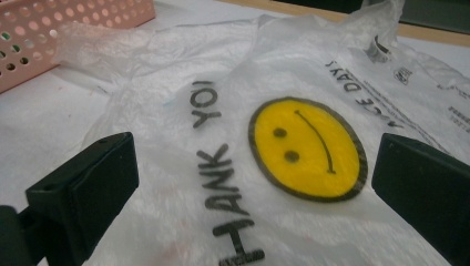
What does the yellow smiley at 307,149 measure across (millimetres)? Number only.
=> 97
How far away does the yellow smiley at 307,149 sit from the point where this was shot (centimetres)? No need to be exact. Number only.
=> 20
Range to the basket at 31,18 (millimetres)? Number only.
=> 270
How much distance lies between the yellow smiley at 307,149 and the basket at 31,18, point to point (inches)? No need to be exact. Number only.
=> 13
